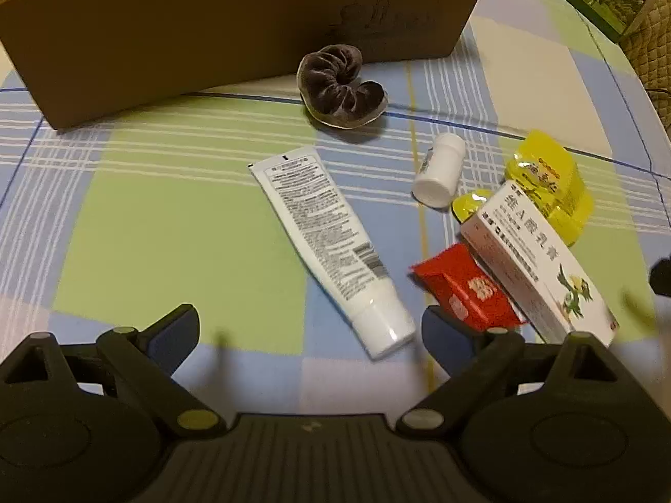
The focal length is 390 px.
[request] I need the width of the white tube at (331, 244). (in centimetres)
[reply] 4.0 cm
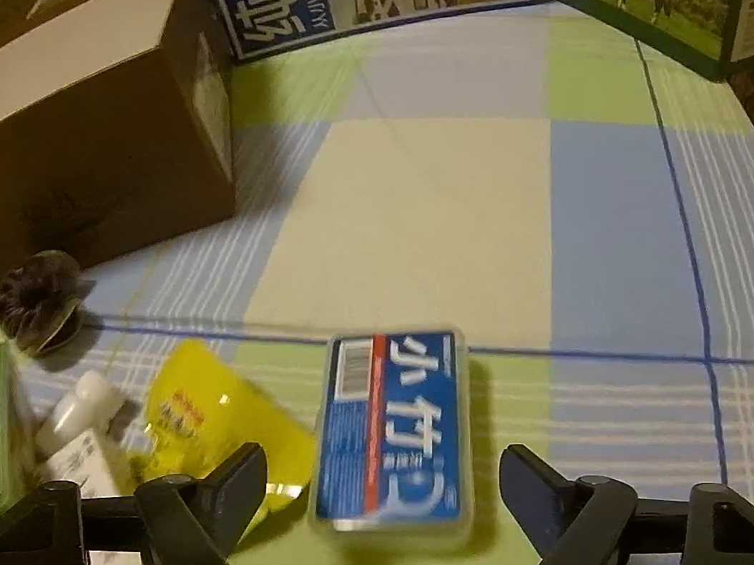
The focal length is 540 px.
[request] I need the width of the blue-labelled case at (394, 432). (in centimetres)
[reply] 5.2 cm
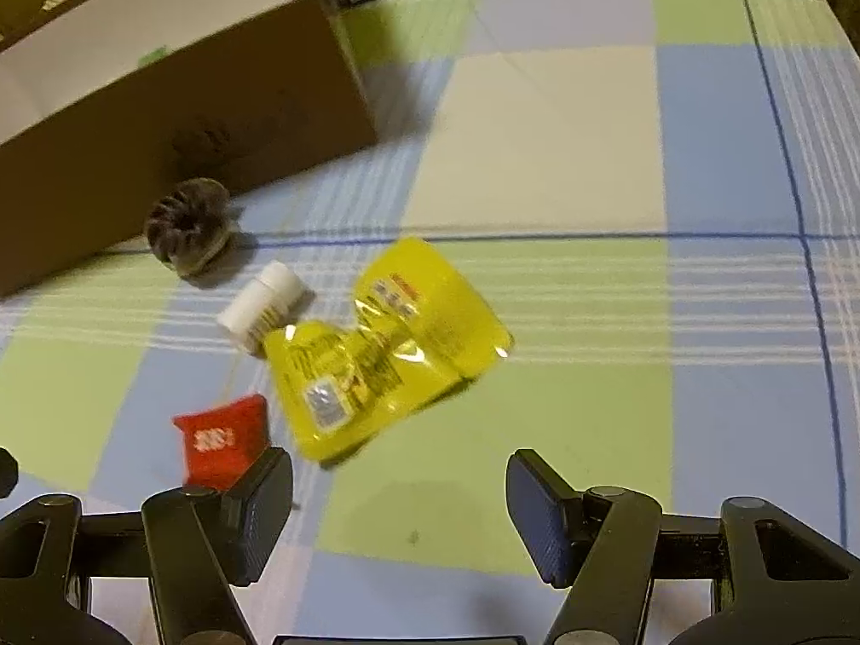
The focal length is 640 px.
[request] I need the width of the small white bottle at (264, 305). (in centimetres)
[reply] 3.1 cm
